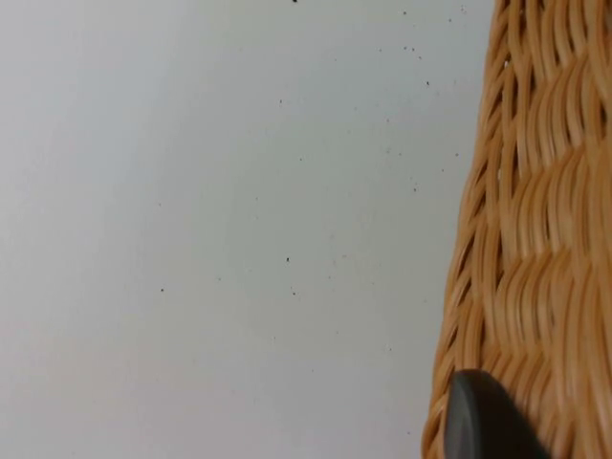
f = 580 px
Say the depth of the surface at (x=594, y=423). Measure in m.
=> 0.097 meters, roughly.
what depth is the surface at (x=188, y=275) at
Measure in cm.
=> Approximately 24.1 centimeters.
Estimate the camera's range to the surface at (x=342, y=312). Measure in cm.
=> 25.8 centimeters from the camera.
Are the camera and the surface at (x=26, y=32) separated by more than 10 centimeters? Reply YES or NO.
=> YES.
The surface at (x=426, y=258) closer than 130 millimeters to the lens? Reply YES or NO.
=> NO.
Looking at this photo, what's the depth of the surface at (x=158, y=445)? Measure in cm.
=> About 22.3 centimeters from the camera.
